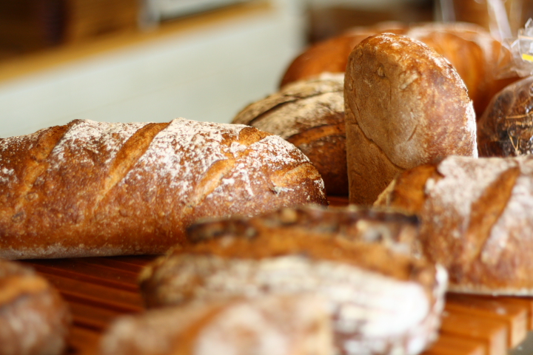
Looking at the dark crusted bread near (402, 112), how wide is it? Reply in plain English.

About 12.8 centimetres, judging by the image.

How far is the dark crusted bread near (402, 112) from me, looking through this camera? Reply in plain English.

87.1 centimetres or so.

